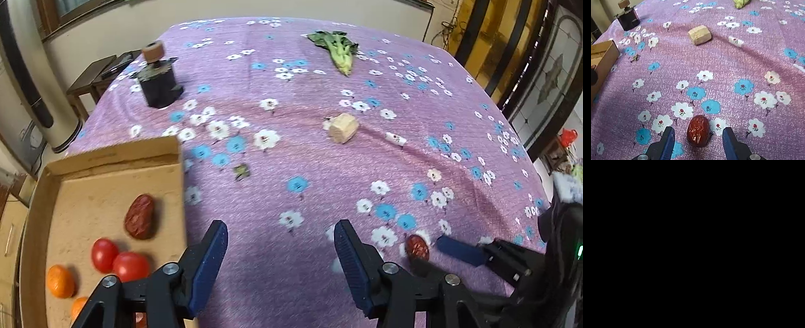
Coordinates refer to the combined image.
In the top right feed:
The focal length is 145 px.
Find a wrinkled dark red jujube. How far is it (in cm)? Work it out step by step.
Location: (698, 130)
Opposite edges: (687, 131), (709, 131)
Size in pixels = 709 - 687 = 22 px
Actual size: about 2.1 cm
Distance from the camera = focal length * actual size / size in pixels = 145 * 2.1 / 22 = 13.8 cm
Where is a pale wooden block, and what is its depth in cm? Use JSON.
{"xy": [700, 34], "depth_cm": 21.3}
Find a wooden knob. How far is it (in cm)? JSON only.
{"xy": [623, 3], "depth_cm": 30.1}
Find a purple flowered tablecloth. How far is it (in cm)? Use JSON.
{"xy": [799, 127], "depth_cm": 12.3}
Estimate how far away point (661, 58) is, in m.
0.232
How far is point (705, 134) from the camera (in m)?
0.131
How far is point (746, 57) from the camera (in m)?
0.189
